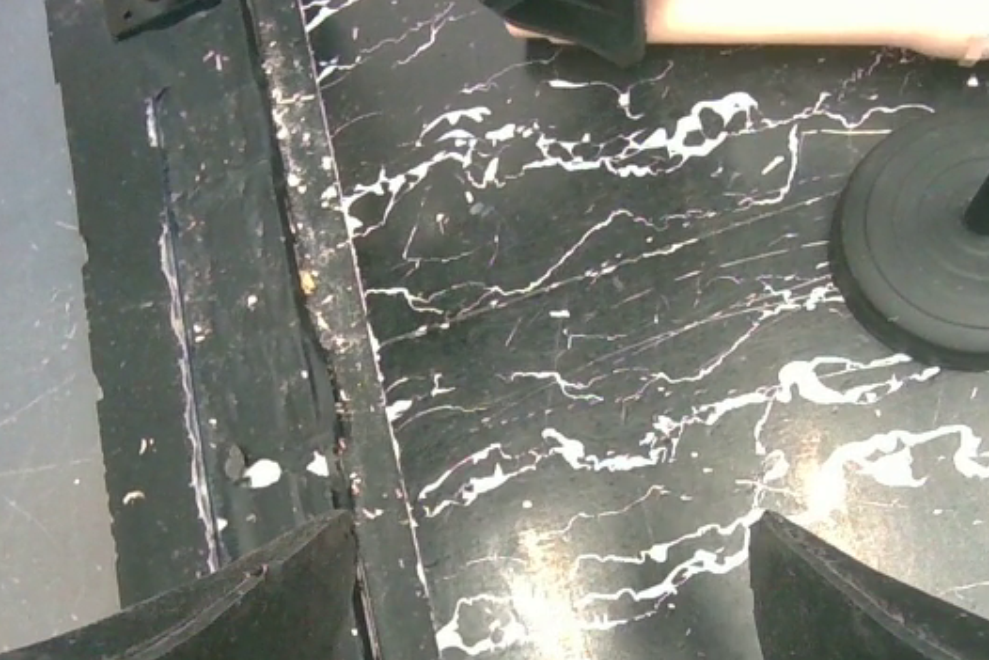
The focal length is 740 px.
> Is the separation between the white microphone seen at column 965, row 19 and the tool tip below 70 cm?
Yes
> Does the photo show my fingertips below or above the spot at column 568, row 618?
Above
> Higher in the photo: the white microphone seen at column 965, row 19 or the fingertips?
The white microphone seen at column 965, row 19
